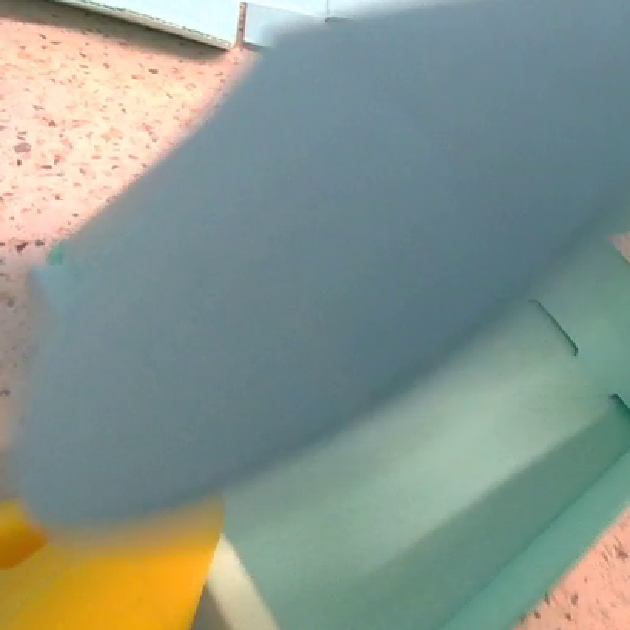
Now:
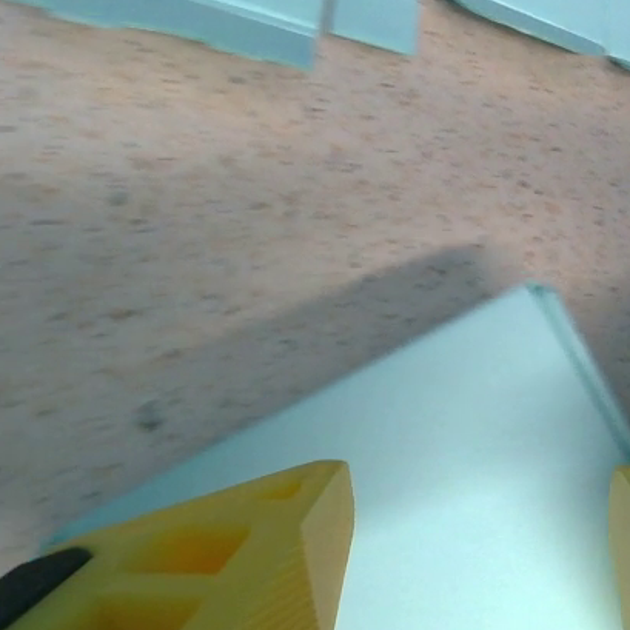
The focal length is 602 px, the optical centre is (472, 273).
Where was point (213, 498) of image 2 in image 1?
on the gripper
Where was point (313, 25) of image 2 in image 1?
[227, 39]
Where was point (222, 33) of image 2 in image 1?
[137, 34]
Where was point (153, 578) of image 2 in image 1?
on the gripper
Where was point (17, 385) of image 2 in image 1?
out of view
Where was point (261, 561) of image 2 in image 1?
on the gripper
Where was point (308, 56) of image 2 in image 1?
[225, 59]
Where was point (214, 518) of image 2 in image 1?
on the gripper
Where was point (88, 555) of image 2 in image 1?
on the gripper
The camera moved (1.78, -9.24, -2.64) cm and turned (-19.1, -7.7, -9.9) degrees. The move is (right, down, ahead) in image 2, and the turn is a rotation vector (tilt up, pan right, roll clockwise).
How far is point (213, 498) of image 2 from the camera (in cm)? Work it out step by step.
In image 1: it moves with the camera, so can't triangulate
Depth ≈ 7.6 cm
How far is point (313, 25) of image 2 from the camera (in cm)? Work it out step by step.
In image 1: (227, 39)
Lens distortion: small
Without the rotation = (227, 39) rotated by (19.1, 7.7, 9.9) degrees = (343, -261)
Parallax in y = -261 - 25 = -286 px
Pixels from centre = -261 - 273 = -534 px
Depth = (focal length * move down - pixels from centre * move ahead) / parallax = (602 * (-9.24) - (-534) * (-2.64)) / (-286) = (-5562.48 - 1409.76) / (-286) = -6972.24 / (-286) = 24.4 cm
